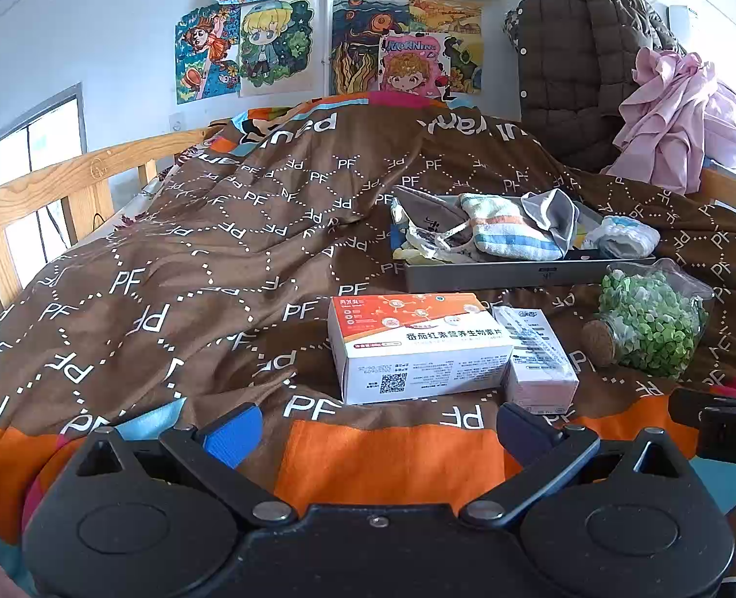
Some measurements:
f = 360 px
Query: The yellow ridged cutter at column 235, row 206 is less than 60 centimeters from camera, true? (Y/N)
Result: The camera can't see the yellow ridged cutter from here.
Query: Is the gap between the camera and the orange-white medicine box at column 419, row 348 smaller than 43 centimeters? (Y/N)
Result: Y
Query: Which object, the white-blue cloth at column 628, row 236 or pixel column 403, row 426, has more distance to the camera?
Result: The white-blue cloth at column 628, row 236
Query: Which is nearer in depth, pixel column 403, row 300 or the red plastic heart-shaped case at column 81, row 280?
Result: No red plastic heart-shaped case in view, so I can't say.
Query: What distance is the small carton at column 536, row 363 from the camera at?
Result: Roughly 26.2 centimeters
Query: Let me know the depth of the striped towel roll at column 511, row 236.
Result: Roughly 39.7 centimeters
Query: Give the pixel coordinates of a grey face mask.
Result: There isn't a grey face mask in this view.
